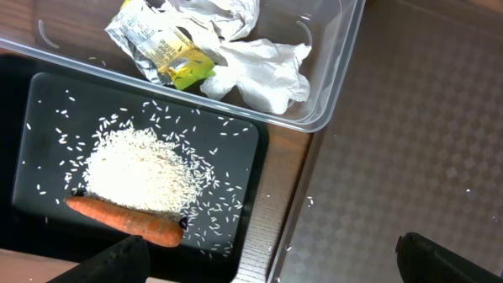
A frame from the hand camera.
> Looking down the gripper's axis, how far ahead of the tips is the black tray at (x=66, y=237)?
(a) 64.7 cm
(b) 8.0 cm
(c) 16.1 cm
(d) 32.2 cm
(c)
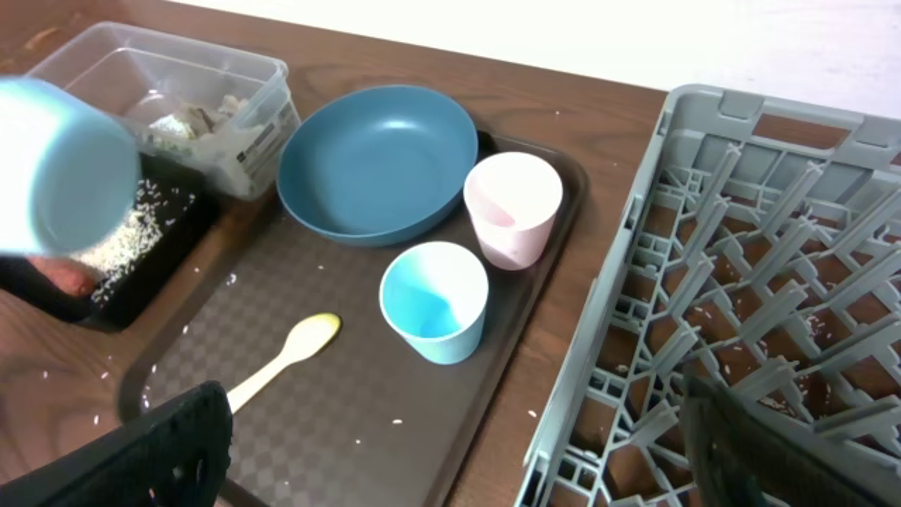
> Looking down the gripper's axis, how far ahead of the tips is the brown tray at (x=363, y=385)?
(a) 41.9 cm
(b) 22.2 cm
(b)
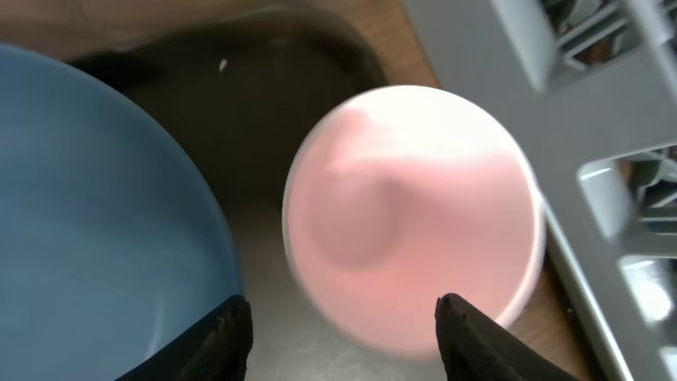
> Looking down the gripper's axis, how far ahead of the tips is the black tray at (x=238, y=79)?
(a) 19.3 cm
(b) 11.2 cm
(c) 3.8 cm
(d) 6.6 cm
(b)
